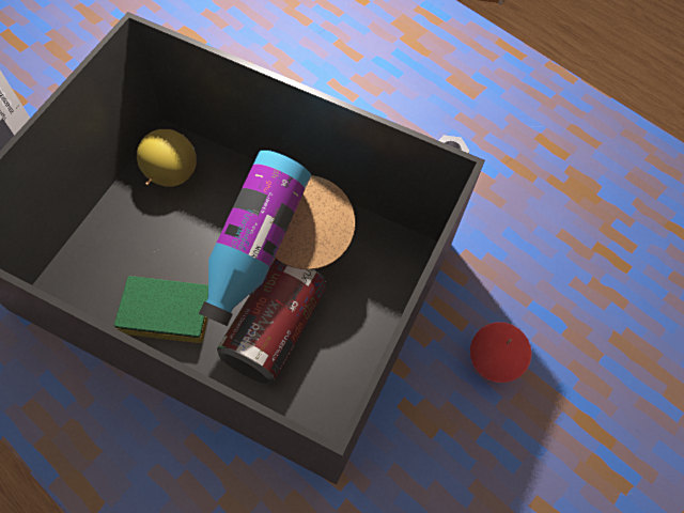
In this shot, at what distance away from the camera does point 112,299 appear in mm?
706

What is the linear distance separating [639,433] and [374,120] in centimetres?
41.9

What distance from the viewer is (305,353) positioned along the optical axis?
68.6 centimetres

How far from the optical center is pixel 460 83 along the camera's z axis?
863 millimetres

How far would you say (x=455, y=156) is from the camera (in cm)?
60.8

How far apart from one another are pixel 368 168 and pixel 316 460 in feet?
1.010

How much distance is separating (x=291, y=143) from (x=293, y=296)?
0.605ft

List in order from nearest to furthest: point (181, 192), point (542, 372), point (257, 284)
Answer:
1. point (257, 284)
2. point (542, 372)
3. point (181, 192)

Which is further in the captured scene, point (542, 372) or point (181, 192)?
point (181, 192)

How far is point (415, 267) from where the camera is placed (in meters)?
0.736

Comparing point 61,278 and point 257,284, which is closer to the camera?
point 257,284

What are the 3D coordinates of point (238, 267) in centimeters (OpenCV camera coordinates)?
(-9.5, 1.0, 59.5)

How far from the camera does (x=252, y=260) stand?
23.61 inches

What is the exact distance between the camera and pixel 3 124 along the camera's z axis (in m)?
0.716

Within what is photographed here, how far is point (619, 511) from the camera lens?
0.629 metres

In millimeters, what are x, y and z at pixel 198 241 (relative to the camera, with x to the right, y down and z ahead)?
(-166, -18, 742)

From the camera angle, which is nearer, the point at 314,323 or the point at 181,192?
the point at 314,323

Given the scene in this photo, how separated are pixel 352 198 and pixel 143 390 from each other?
1.034 ft

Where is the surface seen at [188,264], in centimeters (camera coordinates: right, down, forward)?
(-17.3, 0.9, 72.8)

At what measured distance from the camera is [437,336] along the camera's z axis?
2.307 ft

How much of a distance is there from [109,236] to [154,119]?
0.161m

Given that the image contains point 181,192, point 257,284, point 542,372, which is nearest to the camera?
point 257,284

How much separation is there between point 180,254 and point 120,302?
0.089m
